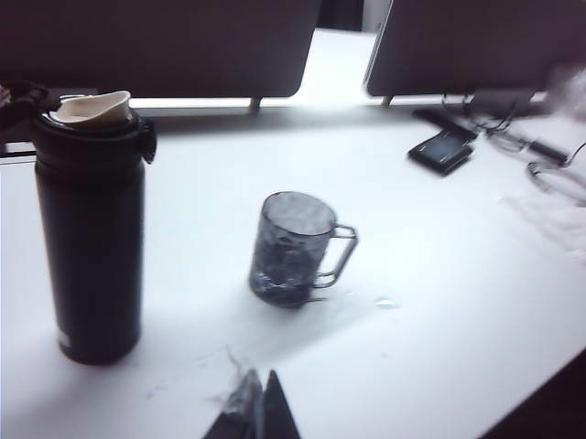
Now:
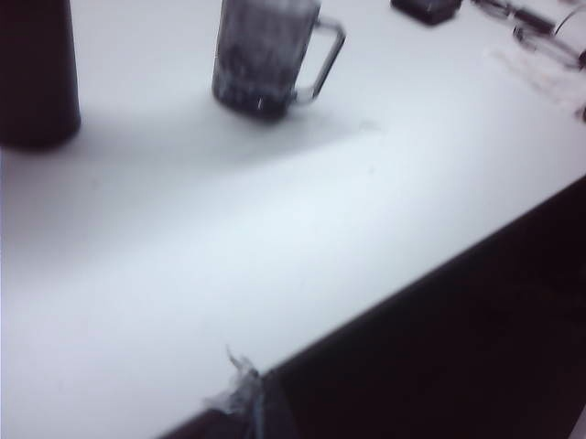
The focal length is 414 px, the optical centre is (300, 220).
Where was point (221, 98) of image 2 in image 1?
[256, 291]
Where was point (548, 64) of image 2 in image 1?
[563, 202]
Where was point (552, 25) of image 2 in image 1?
[566, 155]
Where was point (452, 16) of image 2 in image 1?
[466, 160]
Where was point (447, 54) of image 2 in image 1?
[460, 206]
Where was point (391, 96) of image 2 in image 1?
[407, 263]
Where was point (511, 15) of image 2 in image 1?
[525, 147]
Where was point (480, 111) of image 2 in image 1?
[492, 270]
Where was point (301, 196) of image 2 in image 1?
[323, 390]
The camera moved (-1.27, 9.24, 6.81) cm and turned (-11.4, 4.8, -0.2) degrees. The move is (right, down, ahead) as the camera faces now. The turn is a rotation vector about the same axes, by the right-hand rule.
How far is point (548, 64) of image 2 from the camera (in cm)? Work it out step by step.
Same point in image 1: (563, 202)
Lens distortion: small
With the camera's turn undone = (563, 202) rotated by (11.4, -4.8, 0.2) degrees = (523, 121)
Shift in y = 121 - 64 = 57 px
Pixels from centre = 121 - 220 = -99 px
Depth = (focal length * move down - pixels from centre * move ahead) / shift = (414 * 9.24 - (-99) * 6.81) / 57 = (3825.36 - (-674.19)) / 57 = 4499.55 / 57 = 78.9 cm
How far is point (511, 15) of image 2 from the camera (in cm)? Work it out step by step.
Same point in image 1: (525, 147)
Lens distortion: small
With the camera's turn undone = (525, 147) rotated by (11.4, -4.8, 0.2) degrees = (493, 64)
Shift in y = 64 - 15 = 49 px
Pixels from centre = 64 - 220 = -156 px
Depth = (focal length * move down - pixels from centre * move ahead) / shift = (414 * 9.24 - (-156) * 6.81) / 49 = (3825.36 - (-1062.36)) / 49 = 4887.72 / 49 = 99.7 cm
